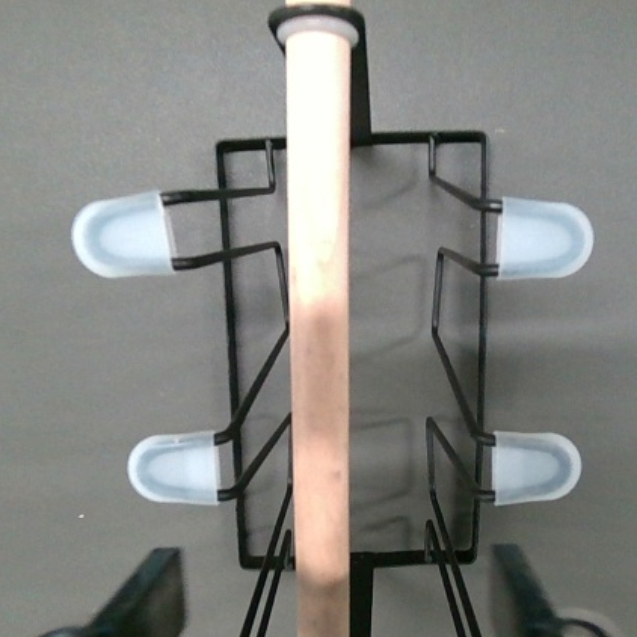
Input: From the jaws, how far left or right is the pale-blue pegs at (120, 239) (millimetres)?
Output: Left 53 mm.
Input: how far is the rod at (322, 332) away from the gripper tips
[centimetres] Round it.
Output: 8 cm.
